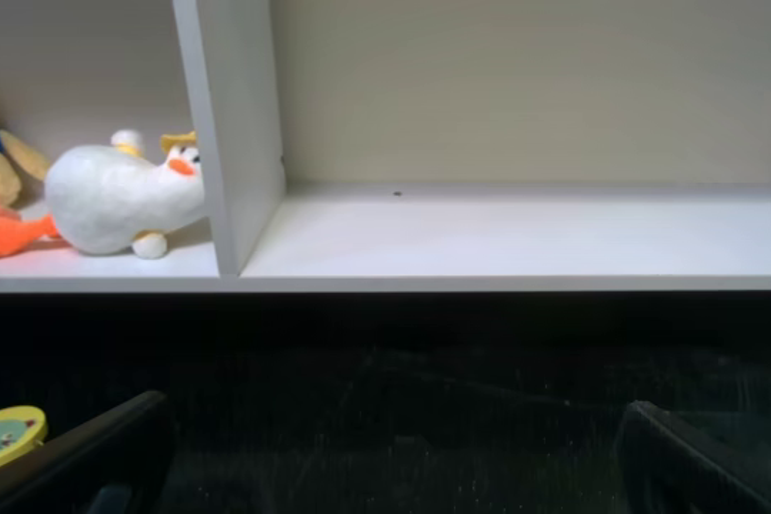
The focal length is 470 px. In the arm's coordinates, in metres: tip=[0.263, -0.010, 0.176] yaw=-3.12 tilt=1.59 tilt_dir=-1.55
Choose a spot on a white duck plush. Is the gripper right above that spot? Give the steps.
White duck plush: at (120, 199)
Going straight down, the gripper lands: below the image
Offset right in the image ≈ -0.188 m
Offset up in the image ≈ 0.220 m
Image right, in the arm's axes = (cos(yaw), sin(yaw)) = (cos(-3.12), sin(-3.12)) = (-1.000, -0.022)
Image up, in the arm's axes = (-sin(yaw), cos(yaw)) = (0.022, -1.000)
Move = offset right × image right + offset up × image up = -0.188 × (-1.000, -0.022) + 0.220 × (0.022, -1.000) = (0.193, -0.216) m
Goal = tip + move = (0.263, -0.010) + (0.193, -0.216) = (0.456, -0.226) m
Length of the move = √(0.193² + (-0.216)²) = 0.290 m
Lined up (within 0.02 m)? 0.290 ≥ 0.02, so no
